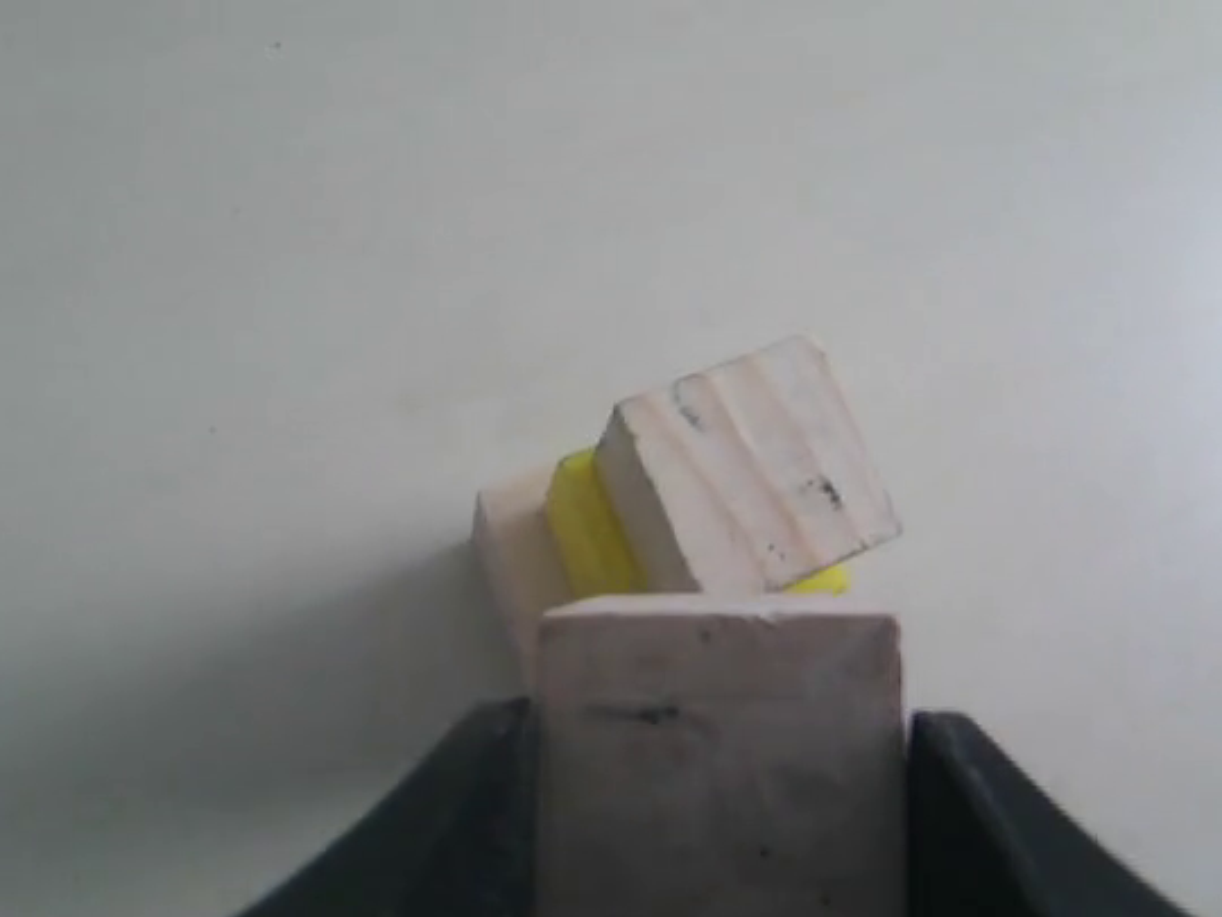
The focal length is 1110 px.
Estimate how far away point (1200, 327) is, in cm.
50.5
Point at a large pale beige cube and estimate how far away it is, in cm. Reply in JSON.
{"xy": [720, 786], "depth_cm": 9.8}
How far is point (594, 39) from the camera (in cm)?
46.3
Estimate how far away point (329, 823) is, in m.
0.38
